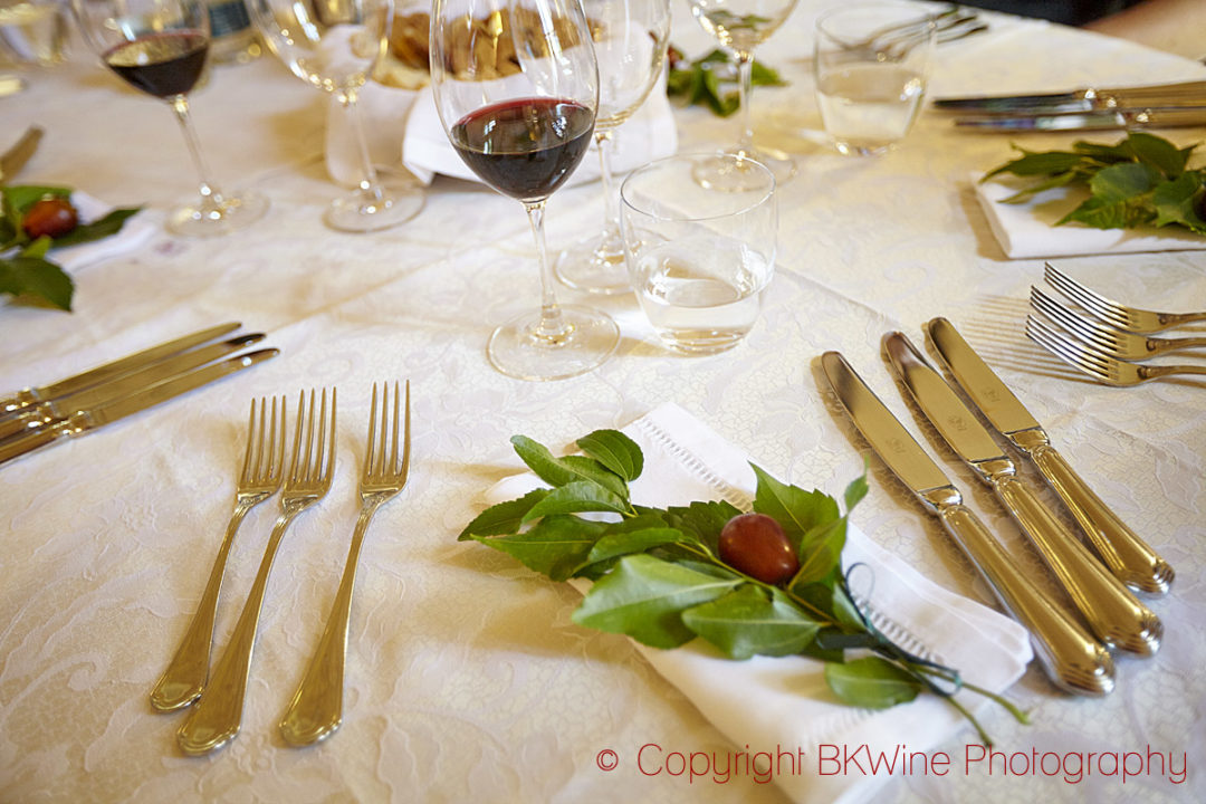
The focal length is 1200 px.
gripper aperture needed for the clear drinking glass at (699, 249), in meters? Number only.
0.078
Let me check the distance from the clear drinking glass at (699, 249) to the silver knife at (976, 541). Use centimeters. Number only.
20.9
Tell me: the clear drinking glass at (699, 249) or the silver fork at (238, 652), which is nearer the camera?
silver fork
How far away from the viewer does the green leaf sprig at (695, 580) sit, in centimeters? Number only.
44.9
